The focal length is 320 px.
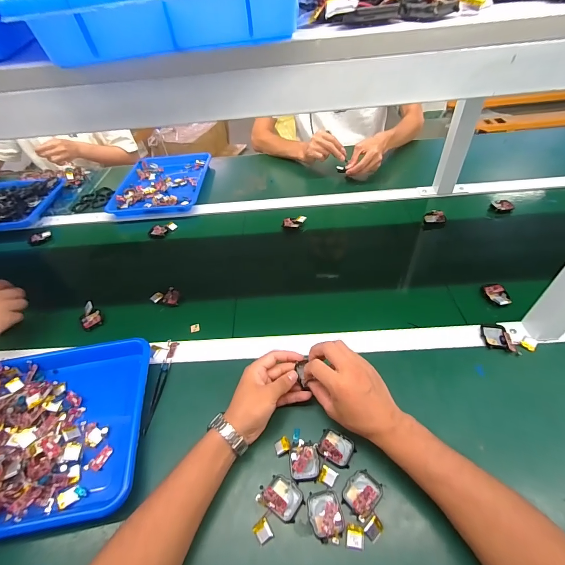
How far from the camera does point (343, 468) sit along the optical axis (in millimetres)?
406

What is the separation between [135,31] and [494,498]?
525 mm

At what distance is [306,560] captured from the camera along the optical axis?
35.5cm

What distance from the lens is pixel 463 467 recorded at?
339 millimetres

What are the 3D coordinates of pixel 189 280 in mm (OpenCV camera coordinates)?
(-405, -7, 1373)

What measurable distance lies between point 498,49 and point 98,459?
24.84 inches

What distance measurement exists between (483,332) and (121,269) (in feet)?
4.193

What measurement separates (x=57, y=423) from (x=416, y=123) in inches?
43.48

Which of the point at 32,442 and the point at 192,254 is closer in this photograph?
the point at 32,442

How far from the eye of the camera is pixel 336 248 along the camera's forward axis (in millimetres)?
1271

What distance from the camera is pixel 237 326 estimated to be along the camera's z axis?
61.6 centimetres

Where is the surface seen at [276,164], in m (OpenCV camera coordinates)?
(-0.021, -0.383, 1.027)

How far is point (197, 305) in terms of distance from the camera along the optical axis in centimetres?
61.1

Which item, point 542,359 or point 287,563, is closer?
point 287,563

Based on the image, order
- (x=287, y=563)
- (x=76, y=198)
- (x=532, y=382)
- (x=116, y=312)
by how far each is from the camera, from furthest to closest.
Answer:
(x=76, y=198) > (x=116, y=312) > (x=532, y=382) > (x=287, y=563)

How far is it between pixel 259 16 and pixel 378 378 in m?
0.391

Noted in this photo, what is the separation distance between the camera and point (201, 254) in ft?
4.487

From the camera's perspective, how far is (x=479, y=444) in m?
0.409

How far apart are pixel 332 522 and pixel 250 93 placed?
461 millimetres

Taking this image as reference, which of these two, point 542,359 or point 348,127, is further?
point 348,127

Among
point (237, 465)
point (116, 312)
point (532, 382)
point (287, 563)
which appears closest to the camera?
point (287, 563)

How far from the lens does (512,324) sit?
0.523 m

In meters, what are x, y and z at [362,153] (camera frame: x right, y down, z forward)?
(0.211, -0.339, 0.829)
